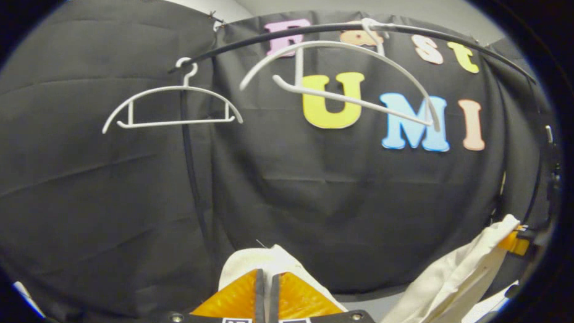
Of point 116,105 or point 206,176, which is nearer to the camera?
point 116,105

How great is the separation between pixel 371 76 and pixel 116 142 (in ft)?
3.883

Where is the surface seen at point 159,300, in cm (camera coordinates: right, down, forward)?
(-64.0, 82.5, 60.9)

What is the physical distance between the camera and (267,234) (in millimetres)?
992

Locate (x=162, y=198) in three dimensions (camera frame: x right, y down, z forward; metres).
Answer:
(-0.566, 0.188, 0.753)

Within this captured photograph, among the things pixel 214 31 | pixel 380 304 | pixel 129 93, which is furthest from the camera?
pixel 214 31

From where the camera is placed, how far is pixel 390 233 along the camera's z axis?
0.836 metres

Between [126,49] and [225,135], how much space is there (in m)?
0.769

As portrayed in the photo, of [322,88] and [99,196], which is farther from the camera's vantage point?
[322,88]

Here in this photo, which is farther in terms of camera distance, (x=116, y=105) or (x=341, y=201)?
(x=341, y=201)

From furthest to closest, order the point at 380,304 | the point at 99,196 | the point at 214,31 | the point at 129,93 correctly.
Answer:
the point at 214,31 > the point at 380,304 > the point at 129,93 > the point at 99,196

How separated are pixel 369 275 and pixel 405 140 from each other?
844 mm

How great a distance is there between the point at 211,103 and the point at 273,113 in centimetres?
38.5

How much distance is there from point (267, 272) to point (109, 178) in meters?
0.774

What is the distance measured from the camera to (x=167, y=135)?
78.9 cm

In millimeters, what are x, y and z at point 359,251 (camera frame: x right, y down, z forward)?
(397, 525, 884)

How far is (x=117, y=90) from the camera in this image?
526 millimetres

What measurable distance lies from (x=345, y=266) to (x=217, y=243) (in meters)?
0.745

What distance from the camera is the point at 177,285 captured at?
0.732m

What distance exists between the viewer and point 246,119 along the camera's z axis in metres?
1.009

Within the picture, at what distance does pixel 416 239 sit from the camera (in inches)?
31.26

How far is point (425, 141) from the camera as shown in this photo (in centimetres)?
77.9

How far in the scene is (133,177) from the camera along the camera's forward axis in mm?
630
